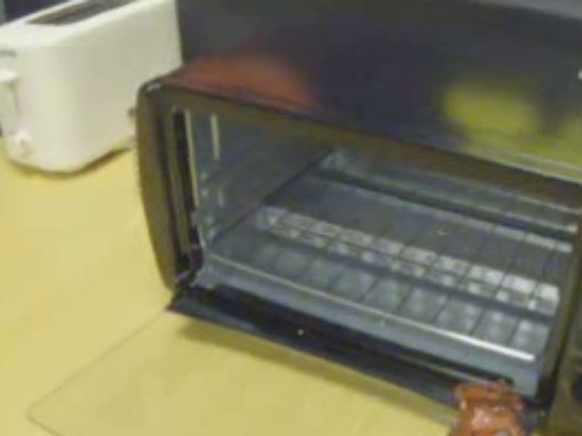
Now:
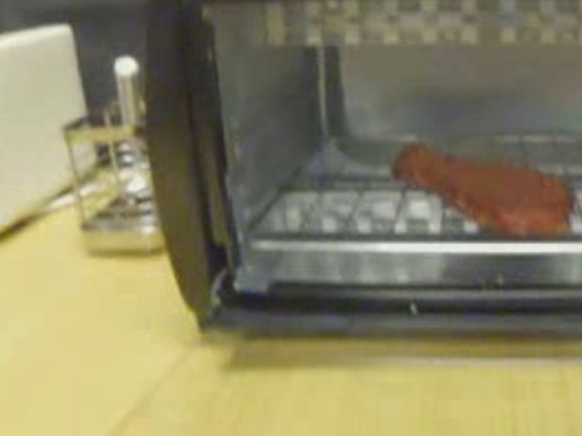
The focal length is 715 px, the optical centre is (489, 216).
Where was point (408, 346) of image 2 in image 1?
[291, 357]
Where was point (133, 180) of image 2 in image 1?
hidden
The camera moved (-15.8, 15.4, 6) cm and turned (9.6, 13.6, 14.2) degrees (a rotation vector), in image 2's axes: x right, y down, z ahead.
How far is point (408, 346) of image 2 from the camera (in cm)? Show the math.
In image 1: (291, 357)
Lens distortion: too large to triangulate
Estimated depth ≈ 34.1 cm
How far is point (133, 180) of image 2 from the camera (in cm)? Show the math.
In image 1: hidden, so can't triangulate
Estimated depth ≈ 47.8 cm
